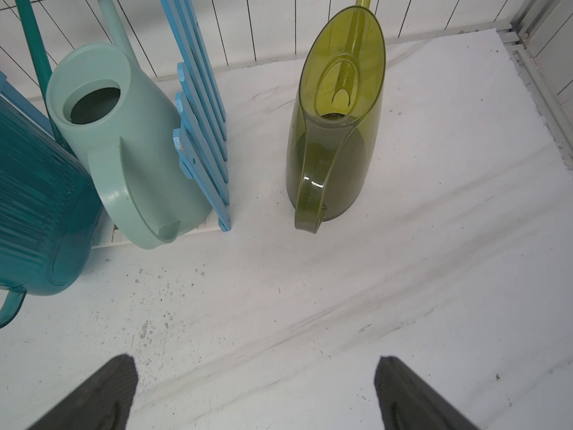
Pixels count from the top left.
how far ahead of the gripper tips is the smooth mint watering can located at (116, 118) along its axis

16.0 cm

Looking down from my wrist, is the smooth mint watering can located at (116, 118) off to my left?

Yes

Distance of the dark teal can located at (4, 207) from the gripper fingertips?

27.8 cm

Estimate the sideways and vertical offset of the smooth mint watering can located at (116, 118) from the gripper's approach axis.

Left by 11.9 cm, up by 6.9 cm

